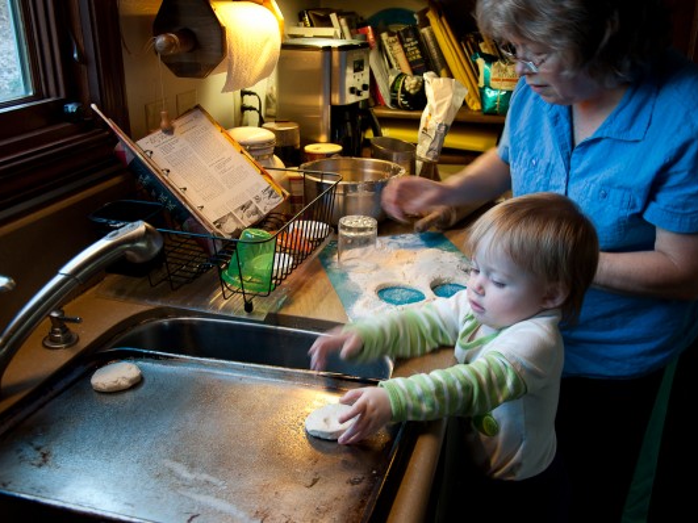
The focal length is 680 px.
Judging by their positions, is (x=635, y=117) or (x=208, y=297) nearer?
(x=635, y=117)

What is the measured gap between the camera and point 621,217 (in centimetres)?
104

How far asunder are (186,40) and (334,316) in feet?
2.03

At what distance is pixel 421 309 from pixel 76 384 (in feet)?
1.72

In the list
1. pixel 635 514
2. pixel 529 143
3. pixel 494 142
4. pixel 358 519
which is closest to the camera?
pixel 358 519

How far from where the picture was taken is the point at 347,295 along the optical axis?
49.1 inches

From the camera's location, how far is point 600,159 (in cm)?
105

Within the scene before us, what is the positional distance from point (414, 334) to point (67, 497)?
53 centimetres

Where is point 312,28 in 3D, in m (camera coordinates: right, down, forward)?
(-0.11, -0.70, 2.04)

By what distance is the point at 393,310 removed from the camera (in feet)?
3.83

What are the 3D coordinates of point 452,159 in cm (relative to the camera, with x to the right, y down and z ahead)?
(33, -32, 217)

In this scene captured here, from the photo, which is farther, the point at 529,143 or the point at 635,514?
the point at 635,514

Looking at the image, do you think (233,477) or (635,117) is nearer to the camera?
(233,477)

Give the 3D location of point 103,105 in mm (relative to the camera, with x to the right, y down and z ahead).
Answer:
(-441, -279, 1225)

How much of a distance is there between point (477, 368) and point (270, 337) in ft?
1.36

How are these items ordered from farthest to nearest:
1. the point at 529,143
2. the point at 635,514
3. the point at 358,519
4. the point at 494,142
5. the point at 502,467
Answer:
the point at 494,142
the point at 635,514
the point at 529,143
the point at 502,467
the point at 358,519

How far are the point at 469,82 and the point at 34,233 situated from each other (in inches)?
63.4

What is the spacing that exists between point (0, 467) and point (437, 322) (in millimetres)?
622

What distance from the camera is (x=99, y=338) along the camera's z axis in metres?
1.07

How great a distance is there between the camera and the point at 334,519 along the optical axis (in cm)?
74

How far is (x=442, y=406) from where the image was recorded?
2.79ft

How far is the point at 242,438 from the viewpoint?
0.88 m

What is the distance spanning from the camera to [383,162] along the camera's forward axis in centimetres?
171
